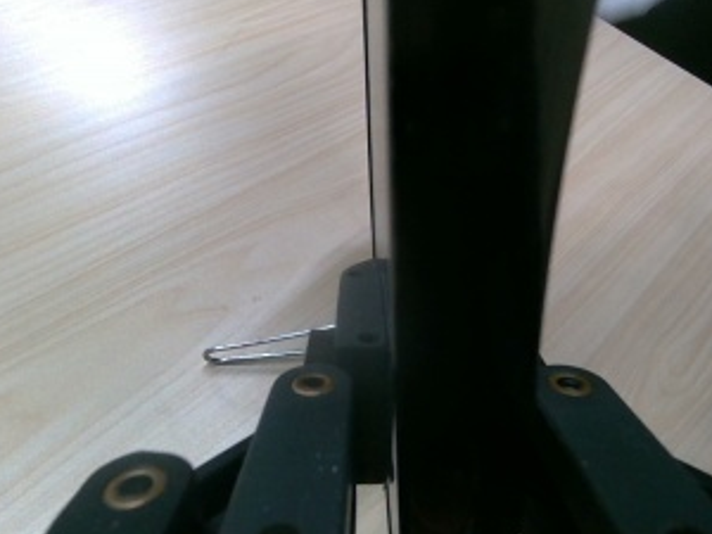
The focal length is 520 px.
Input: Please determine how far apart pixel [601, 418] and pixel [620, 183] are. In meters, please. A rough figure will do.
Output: The straight-line distance between pixel [601, 418] and pixel [620, 183] is 0.31 meters.
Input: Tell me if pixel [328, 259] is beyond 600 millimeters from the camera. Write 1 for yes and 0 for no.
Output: 0
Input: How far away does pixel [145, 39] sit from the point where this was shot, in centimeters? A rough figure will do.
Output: Seen from the camera, pixel [145, 39] lies at a depth of 34 centimeters.
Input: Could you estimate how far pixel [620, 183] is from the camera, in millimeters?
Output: The distance from the camera to pixel [620, 183] is 331 millimeters.
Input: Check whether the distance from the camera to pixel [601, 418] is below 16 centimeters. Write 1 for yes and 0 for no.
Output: 1
